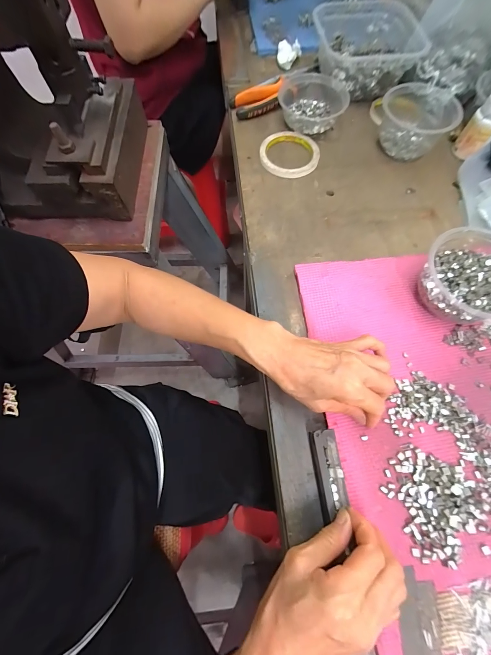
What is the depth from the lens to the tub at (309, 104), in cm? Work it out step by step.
Opposite edges: (278, 100), (350, 100)
Real size parallel to the image plane ≈ 12.5 cm
Size in the image = 350 - 278 = 72 px
Focal length ≈ 280 px
Distance from the camera = focal length × real size / size in the image = 280 × 12.5 / 72 = 48.6 cm
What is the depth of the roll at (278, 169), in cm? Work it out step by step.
Opposite edges: (259, 154), (319, 154)
Real size parallel to the image plane ≈ 10.1 cm
Size in the image = 319 - 259 = 60 px
Distance from the camera = focal length × real size / size in the image = 280 × 10.1 / 60 = 47.1 cm
